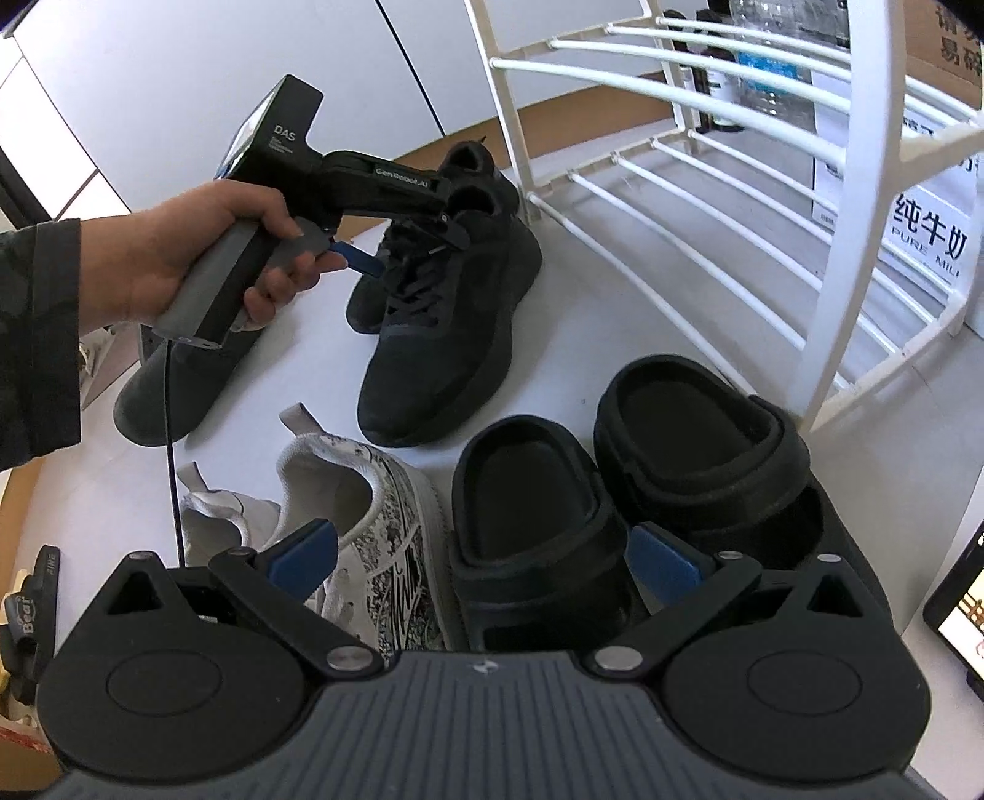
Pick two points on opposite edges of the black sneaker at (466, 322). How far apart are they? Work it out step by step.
Real span ≈ 11.3 cm
Edges: (388, 299), (511, 336)
Span in the image = sqrt((511 - 388)^2 + (336 - 299)^2) = 128 px
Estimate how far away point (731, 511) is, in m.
0.17
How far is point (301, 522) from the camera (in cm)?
28.2
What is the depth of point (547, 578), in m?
0.18
